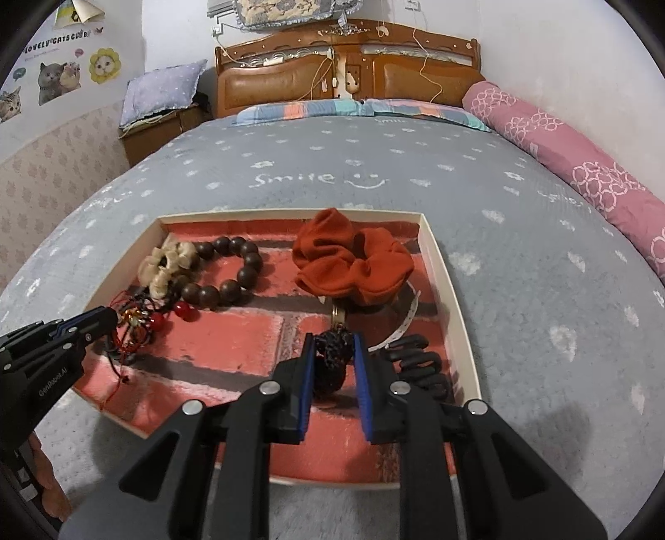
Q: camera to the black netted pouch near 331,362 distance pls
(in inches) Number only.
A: 4.4
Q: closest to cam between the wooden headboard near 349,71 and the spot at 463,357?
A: spot at 463,357
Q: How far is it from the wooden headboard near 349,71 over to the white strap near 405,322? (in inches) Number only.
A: 64.1
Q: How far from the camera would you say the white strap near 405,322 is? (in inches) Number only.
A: 6.7
